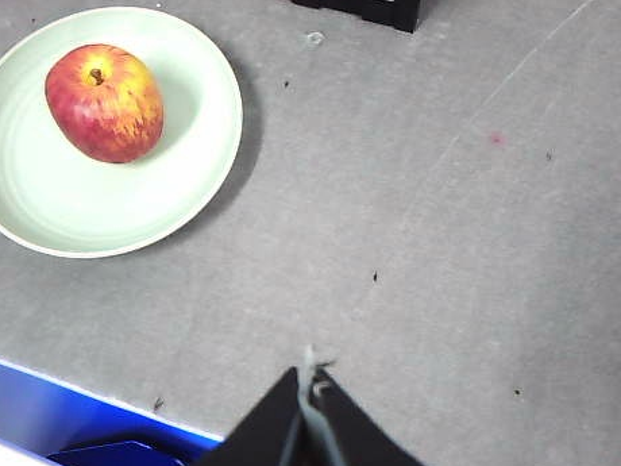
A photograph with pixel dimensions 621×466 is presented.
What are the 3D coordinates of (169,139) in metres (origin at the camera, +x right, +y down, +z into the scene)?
(-0.103, -0.068, 0.448)

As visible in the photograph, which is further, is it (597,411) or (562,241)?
(562,241)

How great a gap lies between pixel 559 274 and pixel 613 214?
0.190ft

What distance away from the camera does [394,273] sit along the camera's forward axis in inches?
15.86

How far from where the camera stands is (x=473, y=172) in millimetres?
426

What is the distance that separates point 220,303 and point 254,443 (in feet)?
1.033

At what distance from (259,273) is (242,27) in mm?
203

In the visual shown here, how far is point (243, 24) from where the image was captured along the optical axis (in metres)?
0.486

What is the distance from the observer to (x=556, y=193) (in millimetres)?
416

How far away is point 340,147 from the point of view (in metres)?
0.440

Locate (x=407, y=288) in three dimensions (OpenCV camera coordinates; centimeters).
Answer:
(6.3, 3.6, 39.9)

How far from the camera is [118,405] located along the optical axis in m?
0.385

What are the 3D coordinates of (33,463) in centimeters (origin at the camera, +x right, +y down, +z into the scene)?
(-18.1, 15.1, 39.2)

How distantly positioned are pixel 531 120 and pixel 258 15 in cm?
22.3

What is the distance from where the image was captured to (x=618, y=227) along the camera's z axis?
1.327 feet

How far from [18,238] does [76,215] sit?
0.041m

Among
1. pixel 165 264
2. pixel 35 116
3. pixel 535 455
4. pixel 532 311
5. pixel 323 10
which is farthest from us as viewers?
pixel 323 10

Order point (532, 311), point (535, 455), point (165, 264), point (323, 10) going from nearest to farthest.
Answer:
point (535, 455)
point (532, 311)
point (165, 264)
point (323, 10)

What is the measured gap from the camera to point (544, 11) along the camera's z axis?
47.0 centimetres

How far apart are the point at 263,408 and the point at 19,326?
353mm

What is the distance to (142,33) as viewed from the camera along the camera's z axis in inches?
18.48

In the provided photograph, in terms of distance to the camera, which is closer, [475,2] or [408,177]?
[408,177]

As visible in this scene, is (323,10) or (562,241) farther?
(323,10)
